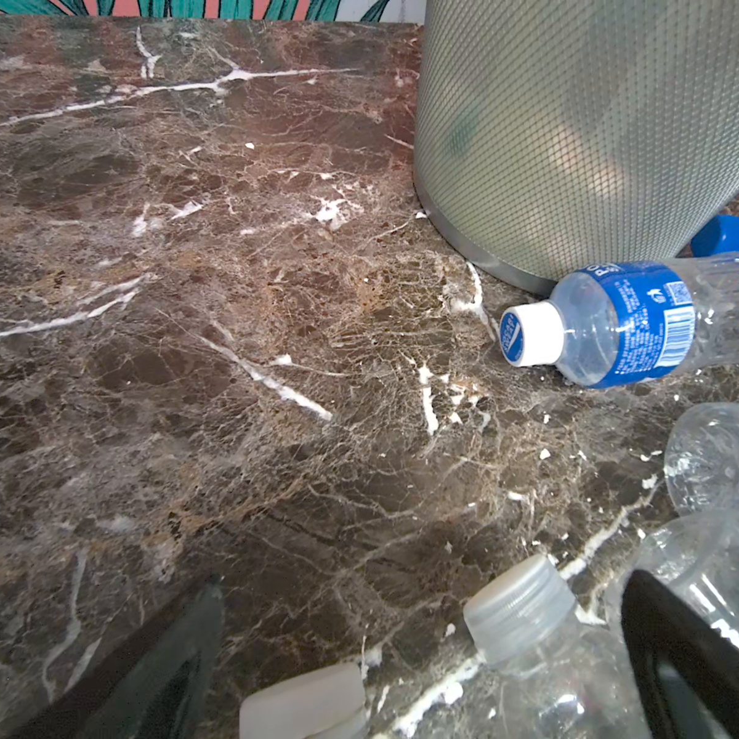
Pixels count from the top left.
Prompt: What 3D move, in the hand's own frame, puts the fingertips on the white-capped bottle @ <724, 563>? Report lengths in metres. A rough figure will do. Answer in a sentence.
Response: Measured from the fingertips in the end effector's frame, the white-capped bottle @ <724, 563> lies 0.12 m to the right, 0.05 m down and 0.05 m forward.

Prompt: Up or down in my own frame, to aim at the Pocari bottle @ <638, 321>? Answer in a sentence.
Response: Judging by the wrist camera, the tool tip reaches alignment with the Pocari bottle @ <638, 321> by moving up.

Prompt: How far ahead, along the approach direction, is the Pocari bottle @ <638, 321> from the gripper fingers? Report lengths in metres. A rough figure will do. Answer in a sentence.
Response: Counting only the direction the gripper points, the Pocari bottle @ <638, 321> is ahead of the jaw tips by 0.13 m.

